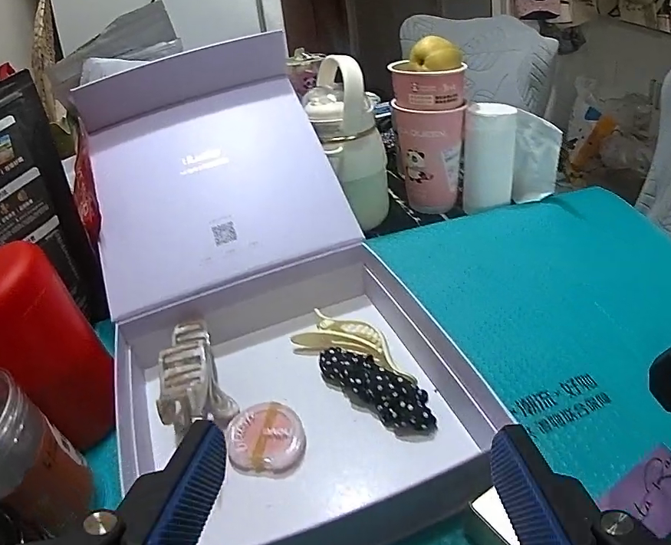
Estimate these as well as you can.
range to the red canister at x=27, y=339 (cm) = 26.3
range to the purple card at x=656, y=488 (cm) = 21.7
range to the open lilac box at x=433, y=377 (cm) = 33.1
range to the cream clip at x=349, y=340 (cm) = 36.3
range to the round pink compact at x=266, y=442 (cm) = 29.8
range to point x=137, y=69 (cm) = 40.7
